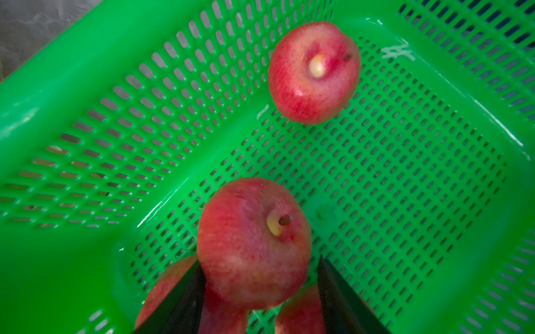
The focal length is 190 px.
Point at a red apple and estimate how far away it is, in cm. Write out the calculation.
Pixel: (315, 65)
Endpoints: (277, 44), (348, 102)
Size in the image = √((348 - 277)² + (102 - 44)²) = 92 px
True size ≈ 5.7 cm
Depth = focal length × true size / size in the image = 190 × 5.7 / 92 = 11.8 cm
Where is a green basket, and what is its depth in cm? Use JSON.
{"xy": [372, 167], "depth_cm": 15.4}
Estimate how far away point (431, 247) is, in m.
0.142
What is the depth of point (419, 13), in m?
0.150
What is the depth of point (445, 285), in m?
0.137
